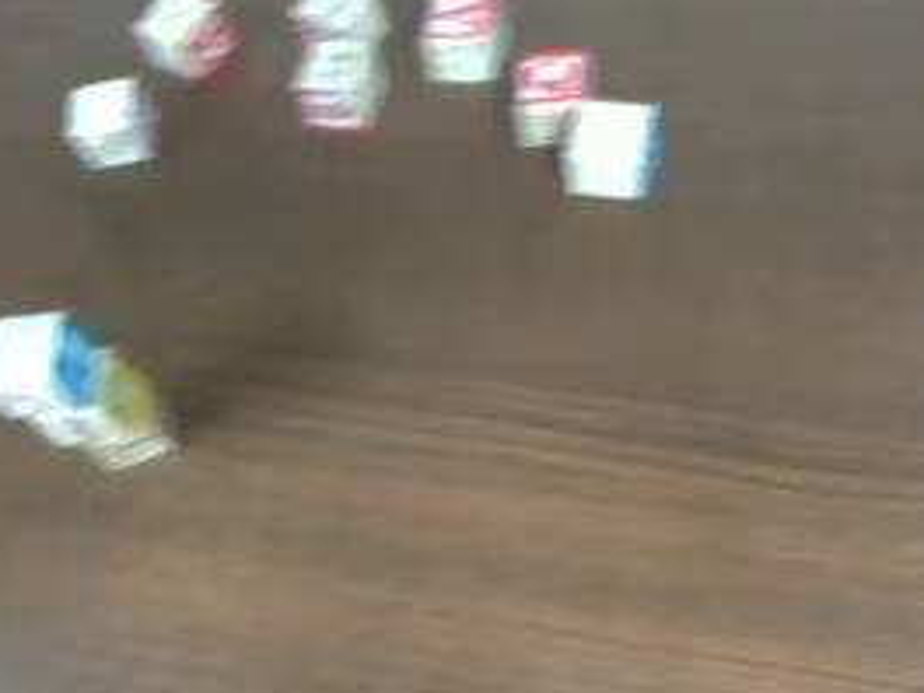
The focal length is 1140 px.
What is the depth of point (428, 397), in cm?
50.1
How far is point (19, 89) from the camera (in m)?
0.638
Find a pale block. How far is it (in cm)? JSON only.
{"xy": [610, 155], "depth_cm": 50.0}
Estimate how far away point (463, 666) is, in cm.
44.9
